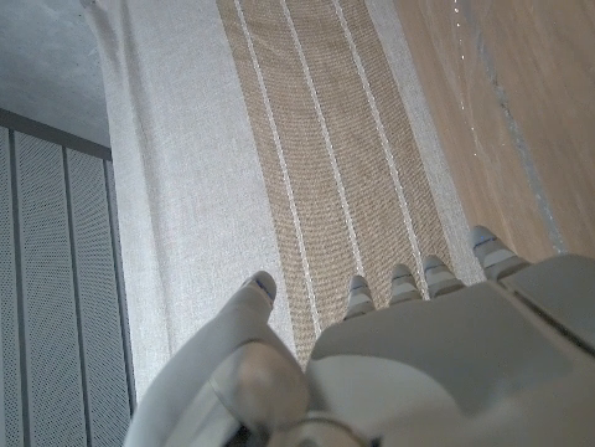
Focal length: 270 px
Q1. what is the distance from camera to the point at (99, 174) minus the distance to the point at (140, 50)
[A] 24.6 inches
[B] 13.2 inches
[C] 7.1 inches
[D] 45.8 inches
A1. A

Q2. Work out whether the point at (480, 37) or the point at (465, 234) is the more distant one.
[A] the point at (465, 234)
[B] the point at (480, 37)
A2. A

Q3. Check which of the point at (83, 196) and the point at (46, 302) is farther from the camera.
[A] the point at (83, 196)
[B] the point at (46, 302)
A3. A

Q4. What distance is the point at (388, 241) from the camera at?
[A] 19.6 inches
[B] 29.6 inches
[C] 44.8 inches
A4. A

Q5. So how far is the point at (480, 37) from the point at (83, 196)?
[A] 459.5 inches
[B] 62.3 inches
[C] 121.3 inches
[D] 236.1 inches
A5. B

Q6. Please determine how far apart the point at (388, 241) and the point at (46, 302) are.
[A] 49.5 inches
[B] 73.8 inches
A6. A

